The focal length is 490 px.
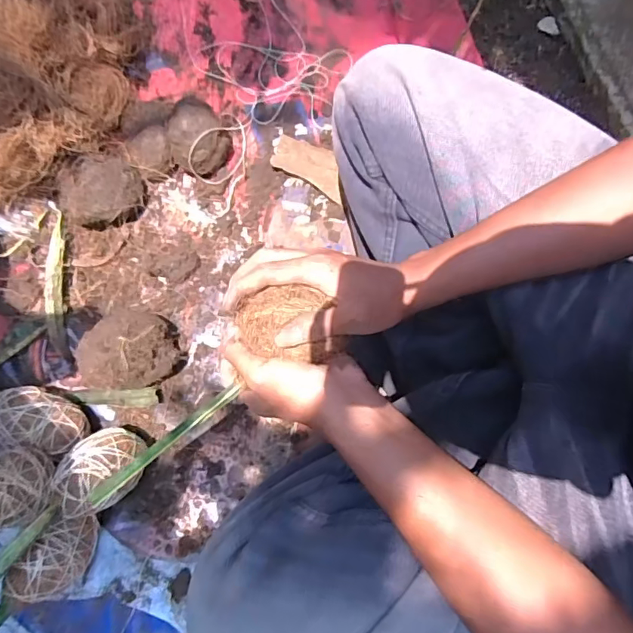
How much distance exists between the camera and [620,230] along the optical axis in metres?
0.336

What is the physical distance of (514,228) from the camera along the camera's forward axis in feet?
1.156

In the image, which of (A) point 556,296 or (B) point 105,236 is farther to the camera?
(B) point 105,236

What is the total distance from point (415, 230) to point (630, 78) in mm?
377

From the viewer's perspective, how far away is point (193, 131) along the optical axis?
0.566m

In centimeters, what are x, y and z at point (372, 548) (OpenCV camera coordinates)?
(3.5, 14.7, 32.2)

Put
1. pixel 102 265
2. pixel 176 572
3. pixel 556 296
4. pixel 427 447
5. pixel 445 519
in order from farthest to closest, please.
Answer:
1. pixel 102 265
2. pixel 176 572
3. pixel 556 296
4. pixel 427 447
5. pixel 445 519

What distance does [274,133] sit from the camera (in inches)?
24.83

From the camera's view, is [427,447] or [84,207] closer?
[427,447]

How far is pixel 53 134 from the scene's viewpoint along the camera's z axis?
1.698 ft

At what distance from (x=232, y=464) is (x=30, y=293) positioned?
0.309 metres

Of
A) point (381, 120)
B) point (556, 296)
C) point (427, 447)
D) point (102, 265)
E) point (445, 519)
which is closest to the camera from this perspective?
point (445, 519)

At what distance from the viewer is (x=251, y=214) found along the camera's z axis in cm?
60.8

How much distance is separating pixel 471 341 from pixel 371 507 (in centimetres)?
18.6

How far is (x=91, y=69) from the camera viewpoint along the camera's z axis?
581 millimetres

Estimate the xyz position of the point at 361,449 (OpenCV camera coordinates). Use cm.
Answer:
(2.9, 8.5, 32.4)

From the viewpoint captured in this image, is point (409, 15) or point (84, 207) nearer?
point (84, 207)

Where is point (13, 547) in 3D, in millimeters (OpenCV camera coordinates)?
(-262, 199, 440)

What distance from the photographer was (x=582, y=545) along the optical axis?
1.065ft

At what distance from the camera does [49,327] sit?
1.876 feet

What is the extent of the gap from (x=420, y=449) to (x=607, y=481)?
128 millimetres

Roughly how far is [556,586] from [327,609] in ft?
0.425

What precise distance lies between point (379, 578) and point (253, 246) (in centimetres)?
39.8
